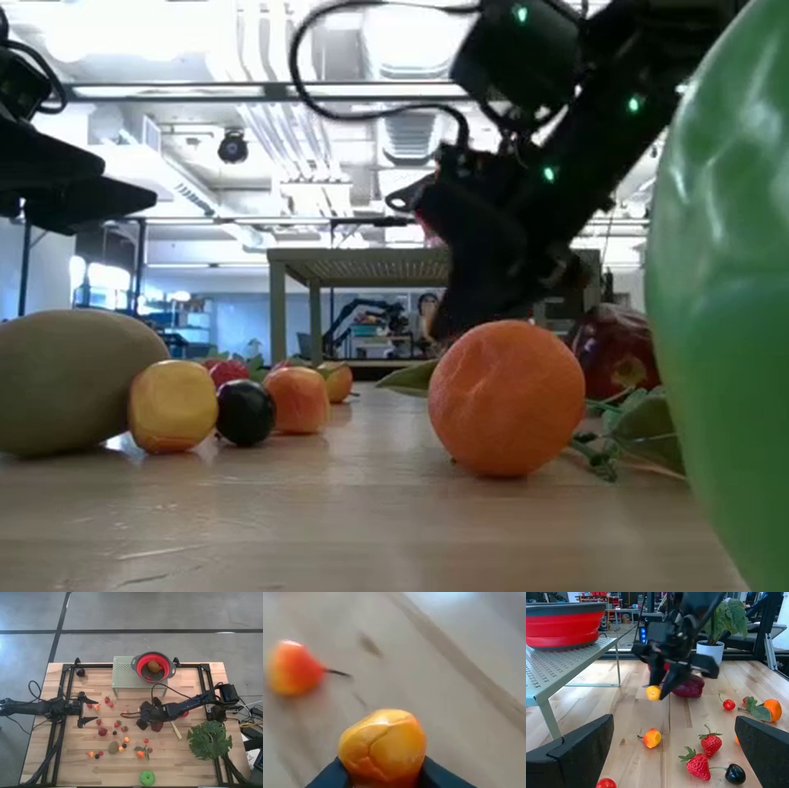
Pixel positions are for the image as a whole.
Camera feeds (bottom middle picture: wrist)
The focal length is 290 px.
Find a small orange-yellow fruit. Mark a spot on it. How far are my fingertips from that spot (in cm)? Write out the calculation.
Where the fingertips would meet: at (388, 772), depth ≈ 10.9 cm
Small orange-yellow fruit: at (382, 755), depth ≈ 8.8 cm
Ahead = object depth - fingertip depth = 8.8 - 10.9 = -2.1 cm
Right of the fingertips ≈ -0.4 cm
Down from the fingertips ≈ -0.9 cm
Distance = √(ahead² + right² + down²) = √((-2.1)² + (-0.4)² + (-0.9)²) = 2.3 cm
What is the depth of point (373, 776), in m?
0.090
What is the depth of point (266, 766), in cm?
15.8
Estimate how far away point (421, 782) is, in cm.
8.9
